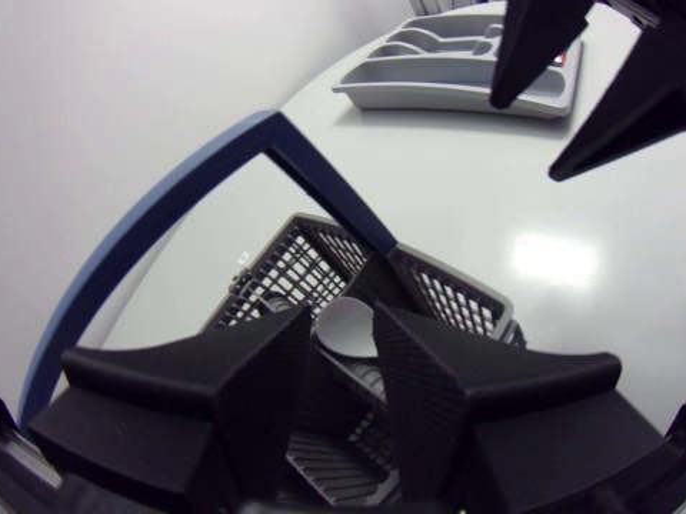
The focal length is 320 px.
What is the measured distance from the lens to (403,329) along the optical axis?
79 millimetres

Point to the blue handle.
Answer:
(186,187)

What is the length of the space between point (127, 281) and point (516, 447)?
67.9 cm

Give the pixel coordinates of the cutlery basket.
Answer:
[463, 299]

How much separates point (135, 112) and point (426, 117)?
0.52 metres

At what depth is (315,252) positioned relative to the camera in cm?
22.4

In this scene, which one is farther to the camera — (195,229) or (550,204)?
(195,229)

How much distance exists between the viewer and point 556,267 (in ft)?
0.71

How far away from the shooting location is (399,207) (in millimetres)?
334

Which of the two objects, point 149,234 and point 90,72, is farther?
point 90,72

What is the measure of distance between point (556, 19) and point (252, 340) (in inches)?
7.30

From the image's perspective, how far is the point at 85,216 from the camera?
1.496 ft

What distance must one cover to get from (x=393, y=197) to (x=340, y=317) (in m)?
0.22

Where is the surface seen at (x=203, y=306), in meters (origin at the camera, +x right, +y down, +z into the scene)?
(-0.187, 0.069, 0.405)

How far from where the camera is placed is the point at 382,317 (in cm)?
10.0

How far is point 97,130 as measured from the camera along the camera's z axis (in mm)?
432

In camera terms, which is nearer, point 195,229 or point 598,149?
point 598,149

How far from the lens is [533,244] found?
0.777 feet

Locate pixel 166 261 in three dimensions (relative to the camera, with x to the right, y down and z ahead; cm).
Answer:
(-32.4, 1.4, 53.3)
